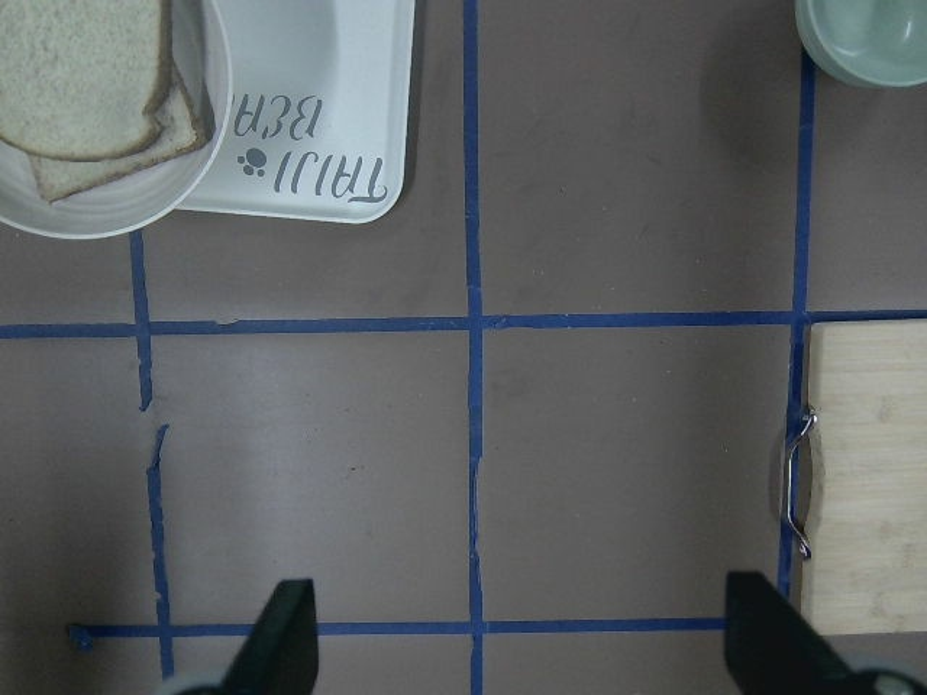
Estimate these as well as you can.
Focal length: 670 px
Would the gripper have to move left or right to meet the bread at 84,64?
Left
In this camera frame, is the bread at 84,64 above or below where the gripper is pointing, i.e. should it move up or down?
Up
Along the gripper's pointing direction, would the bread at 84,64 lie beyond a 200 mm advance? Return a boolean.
True
